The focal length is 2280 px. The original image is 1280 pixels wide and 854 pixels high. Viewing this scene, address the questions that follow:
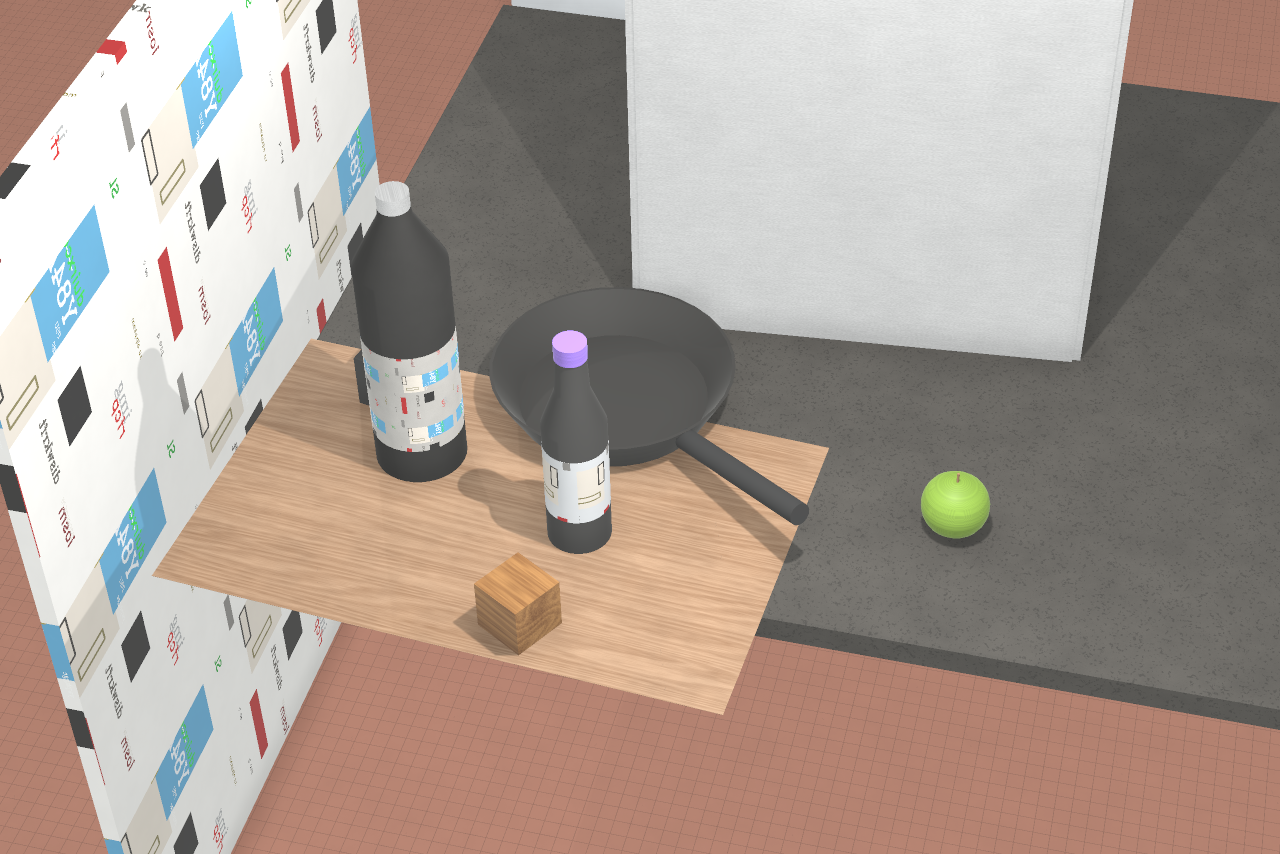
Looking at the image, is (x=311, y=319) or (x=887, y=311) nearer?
(x=887, y=311)

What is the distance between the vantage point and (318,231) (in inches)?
112.02

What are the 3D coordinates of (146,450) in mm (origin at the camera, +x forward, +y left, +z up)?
(2439, 528, -25)

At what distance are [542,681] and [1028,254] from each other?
1149 millimetres

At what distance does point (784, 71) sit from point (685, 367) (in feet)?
1.089

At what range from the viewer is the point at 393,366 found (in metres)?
2.071

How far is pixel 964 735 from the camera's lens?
3010 millimetres

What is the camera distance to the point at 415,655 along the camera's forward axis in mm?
3132

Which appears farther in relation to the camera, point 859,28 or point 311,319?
point 311,319

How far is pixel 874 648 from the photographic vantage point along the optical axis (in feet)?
6.646

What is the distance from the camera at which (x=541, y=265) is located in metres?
2.408

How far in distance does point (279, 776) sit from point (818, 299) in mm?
1122

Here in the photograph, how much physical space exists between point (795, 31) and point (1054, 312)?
0.400 metres

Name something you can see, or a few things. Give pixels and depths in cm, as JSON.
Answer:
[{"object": "pan", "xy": [635, 379], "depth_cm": 226.5}, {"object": "bottle", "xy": [409, 342], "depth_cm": 205.1}]

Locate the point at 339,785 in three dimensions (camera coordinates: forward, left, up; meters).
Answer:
(2.969, 0.391, -0.467)

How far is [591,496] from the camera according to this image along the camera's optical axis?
2.050 meters

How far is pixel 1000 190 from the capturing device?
7.061 ft
